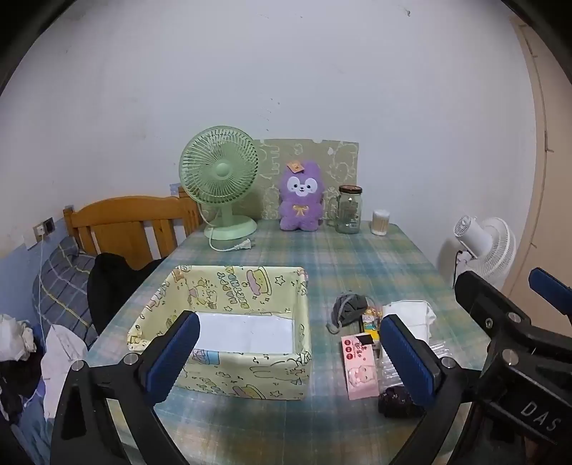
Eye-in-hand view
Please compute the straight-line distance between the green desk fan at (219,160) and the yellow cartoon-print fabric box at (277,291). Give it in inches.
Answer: About 14.6 inches.
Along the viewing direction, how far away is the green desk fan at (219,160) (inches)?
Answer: Approximately 19.6 inches.
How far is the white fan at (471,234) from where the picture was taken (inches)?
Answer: Approximately 22.2 inches.
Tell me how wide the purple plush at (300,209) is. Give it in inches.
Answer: I'd estimate 5.1 inches.
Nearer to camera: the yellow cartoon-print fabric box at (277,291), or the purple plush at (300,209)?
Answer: The yellow cartoon-print fabric box, by the look of it.
